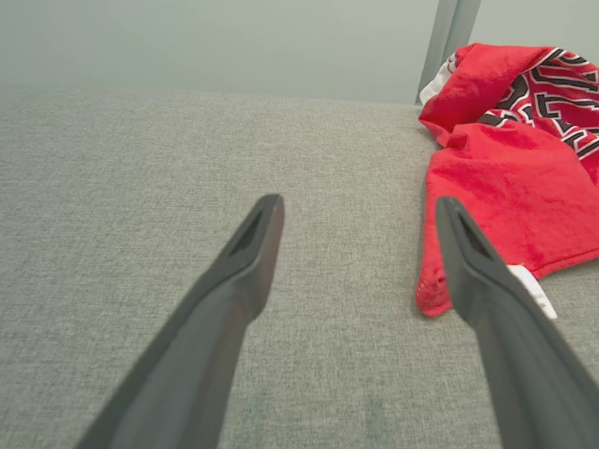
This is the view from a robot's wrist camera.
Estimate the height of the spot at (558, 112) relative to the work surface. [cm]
3.6 cm
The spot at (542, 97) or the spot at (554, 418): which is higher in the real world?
the spot at (554, 418)
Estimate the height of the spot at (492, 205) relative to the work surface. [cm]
1.9 cm
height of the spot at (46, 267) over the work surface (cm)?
0.0 cm
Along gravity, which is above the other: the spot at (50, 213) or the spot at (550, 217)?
the spot at (550, 217)
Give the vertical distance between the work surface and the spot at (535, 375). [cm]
10.9 cm
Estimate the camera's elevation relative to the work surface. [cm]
16.5 cm
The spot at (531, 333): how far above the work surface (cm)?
10.8 cm
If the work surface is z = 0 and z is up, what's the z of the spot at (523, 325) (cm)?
10.8 cm
